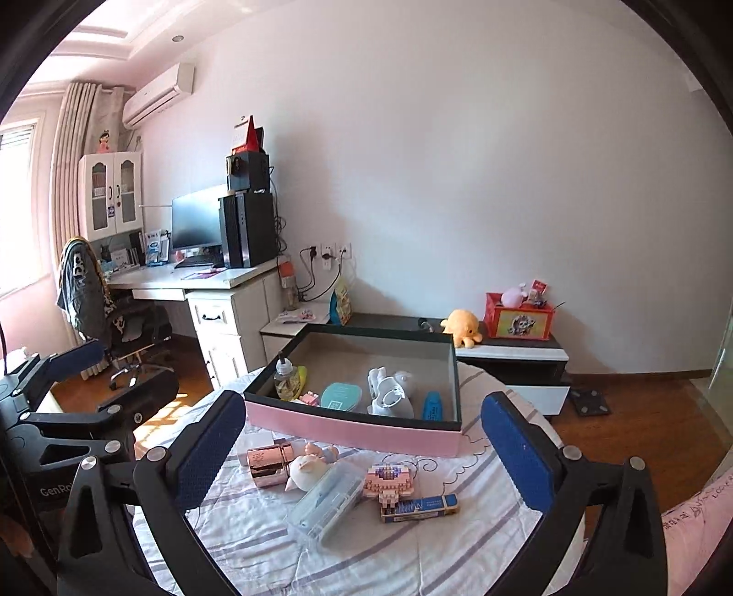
(1) Is pixel <331, 416> or pixel <585, 245> the nearer one?
Solution: Pixel <331, 416>
(2) Determine whether pixel <434, 267> is positioned at a distance of less than 180 cm from the camera.
Solution: Yes
(3) What's the depth of pixel <521, 180> in this frame? (in cm) Round it.
Solution: Approx. 115 cm
(4) Depth of pixel <153, 152> from the viewer? (in cm) Round it.
Solution: Approx. 156 cm
(5) camera to pixel <347, 240> distance pls
(in cm) Round it.
Solution: Approx. 147 cm
(6) If I'm looking through this camera, how far away is pixel <467, 338>? (in cm) Round it.
Solution: Approx. 119 cm
(7) dist pixel <585, 245> to pixel <521, 180>? (in cm) Round it.
Solution: Approx. 51 cm
(8) Give an estimate of the distance between pixel <153, 152> and pixel <347, 240>. (in cm) Round it.
Solution: Approx. 189 cm
